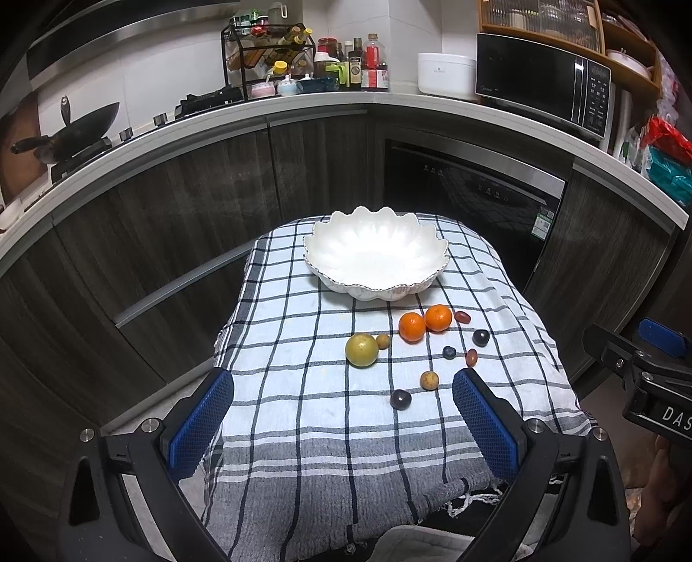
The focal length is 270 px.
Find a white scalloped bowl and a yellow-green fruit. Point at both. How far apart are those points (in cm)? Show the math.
White scalloped bowl: pixel (388, 256), depth ~ 57.1 cm
Yellow-green fruit: pixel (361, 346), depth ~ 36.1 cm
Difference in the image plane ~ 17.0 cm
Depth difference = 57.1 - 36.1 = 21.0 cm
Total distance = sqrt(difference in the image plane**2 + depth difference**2) = sqrt(17.0**2 + 21.0**2) = 27.0 cm
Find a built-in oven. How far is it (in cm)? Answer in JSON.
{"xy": [503, 198], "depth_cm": 59.1}
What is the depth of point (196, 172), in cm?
51.5
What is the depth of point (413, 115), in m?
0.659
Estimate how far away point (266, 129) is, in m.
0.570
